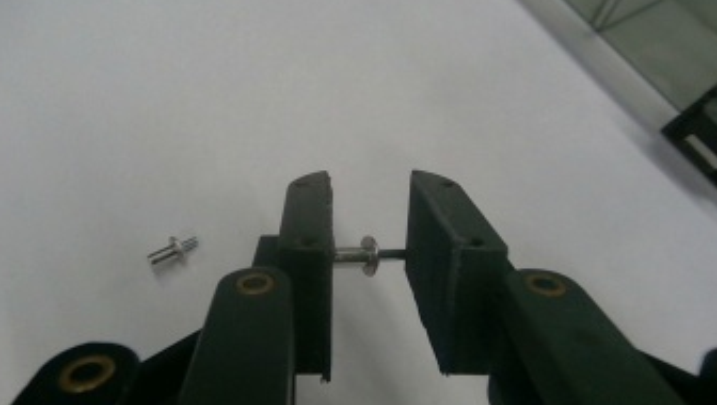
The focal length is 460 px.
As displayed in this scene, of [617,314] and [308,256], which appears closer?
[308,256]

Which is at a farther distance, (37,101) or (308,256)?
(37,101)

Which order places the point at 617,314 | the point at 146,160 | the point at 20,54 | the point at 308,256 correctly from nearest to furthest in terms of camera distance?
the point at 308,256 < the point at 617,314 < the point at 146,160 < the point at 20,54

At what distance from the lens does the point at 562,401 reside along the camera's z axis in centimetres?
5.4

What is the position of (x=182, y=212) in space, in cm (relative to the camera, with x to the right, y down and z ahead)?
(-6.2, 0.3, 15.9)

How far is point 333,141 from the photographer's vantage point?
16.8 centimetres

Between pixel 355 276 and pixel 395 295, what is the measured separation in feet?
0.05

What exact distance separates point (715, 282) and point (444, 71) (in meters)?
0.11

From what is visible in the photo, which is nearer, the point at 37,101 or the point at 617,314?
the point at 617,314

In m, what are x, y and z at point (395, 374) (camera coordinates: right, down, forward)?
(0.011, 0.051, 0.139)

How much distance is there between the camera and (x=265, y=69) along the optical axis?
0.18 meters

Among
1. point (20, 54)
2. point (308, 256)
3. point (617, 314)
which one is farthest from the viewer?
point (20, 54)

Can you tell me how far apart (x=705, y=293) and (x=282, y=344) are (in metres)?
0.14

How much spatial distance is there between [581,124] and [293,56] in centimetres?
10.9

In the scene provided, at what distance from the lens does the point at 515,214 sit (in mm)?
156

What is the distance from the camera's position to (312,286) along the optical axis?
0.07 metres

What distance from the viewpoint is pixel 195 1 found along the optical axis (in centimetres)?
19.5

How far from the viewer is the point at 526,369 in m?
0.07

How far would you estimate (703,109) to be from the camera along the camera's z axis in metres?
0.14

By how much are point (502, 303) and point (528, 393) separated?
0.043 feet

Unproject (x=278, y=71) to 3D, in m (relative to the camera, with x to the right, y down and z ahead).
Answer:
(-0.032, -0.052, 0.180)

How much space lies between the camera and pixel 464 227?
8.0 cm

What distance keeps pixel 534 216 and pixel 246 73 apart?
0.12 metres
